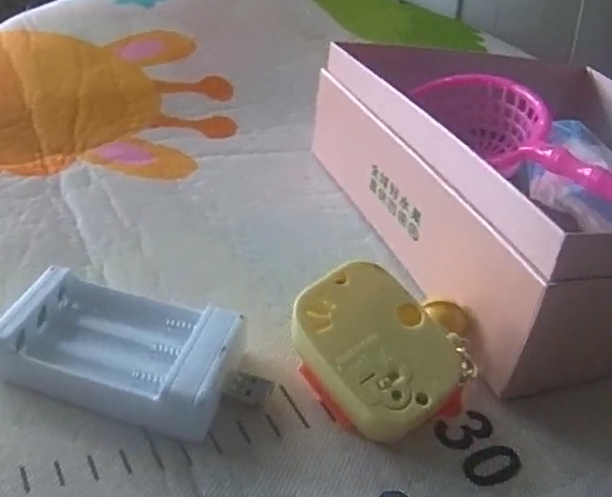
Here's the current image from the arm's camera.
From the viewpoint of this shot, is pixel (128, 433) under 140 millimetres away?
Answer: Nope.
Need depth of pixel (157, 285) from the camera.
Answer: Depth: 258 millimetres.
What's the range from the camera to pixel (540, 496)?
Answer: Close to 195 millimetres.
